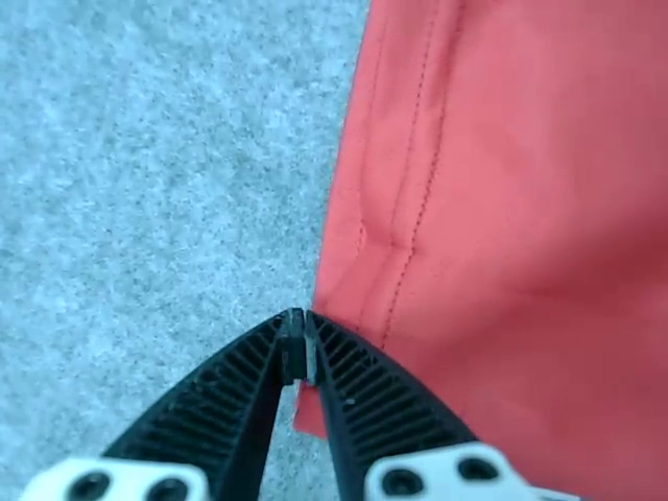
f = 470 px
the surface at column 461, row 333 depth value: 133 mm.
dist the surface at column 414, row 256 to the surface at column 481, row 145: 35 mm.
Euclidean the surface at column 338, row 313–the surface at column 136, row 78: 91 mm.
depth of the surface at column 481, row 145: 130 mm.
